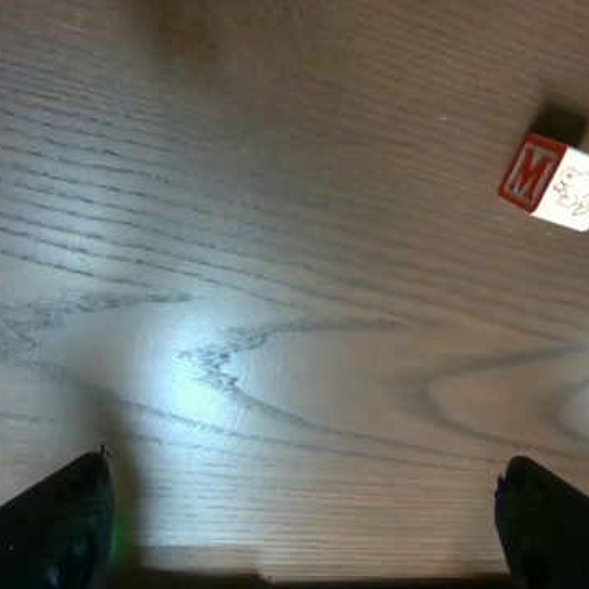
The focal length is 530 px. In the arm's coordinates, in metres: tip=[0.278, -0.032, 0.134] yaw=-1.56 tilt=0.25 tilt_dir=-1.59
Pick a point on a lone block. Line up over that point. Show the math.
Lone block: pixel (563, 182)
Where the gripper would land: (219, 224)
Error right in the picture: about 0.136 m
Error up in the picture: about 0.020 m
Picture right, in the arm's axes = (cos(yaw), sin(yaw)) = (cos(-1.56), sin(-1.56)) = (0.011, -1.000)
Picture up, in the arm's axes = (-sin(yaw), cos(yaw)) = (1.000, 0.011)
Move = error right * picture right + error up * picture up = 0.136 * (0.011, -1.000) + 0.020 * (1.000, 0.011) = (0.021, -0.136) m
Target = tip + move = (0.278, -0.032) + (0.021, -0.136) = (0.299, -0.168) m
Distance to move = sqrt(0.021^2 + (-0.136)^2) = 0.138 m
Lined up before the move (within 0.02 m)? 0.138 >= 0.02, so no
